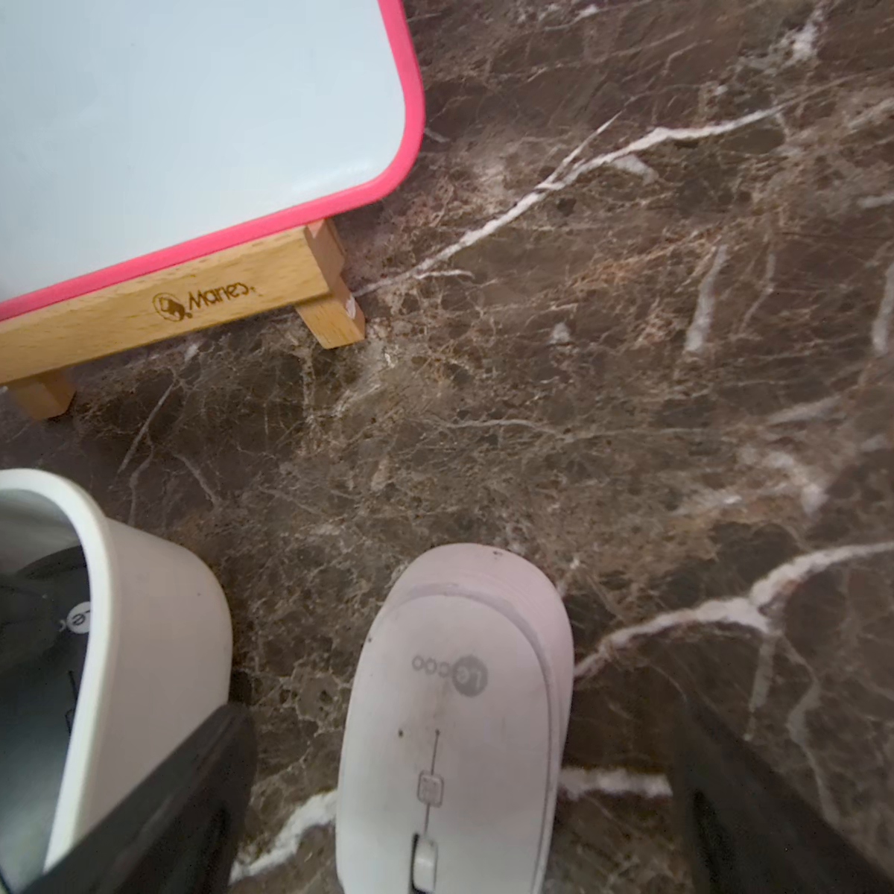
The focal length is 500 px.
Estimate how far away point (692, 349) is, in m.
0.173
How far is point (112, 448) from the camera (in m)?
0.231
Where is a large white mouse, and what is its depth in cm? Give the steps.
Location: (456, 724)
Opposite edges: (349, 710), (564, 741)
Size in pixels = sqrt((564 - 349)^2 + (741 - 710)^2) = 217 px
True size ≈ 5.8 cm
Distance from the camera = focal length * true size / size in pixels = 500 * 5.8 / 217 = 13.4 cm
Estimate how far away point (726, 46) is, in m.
0.212
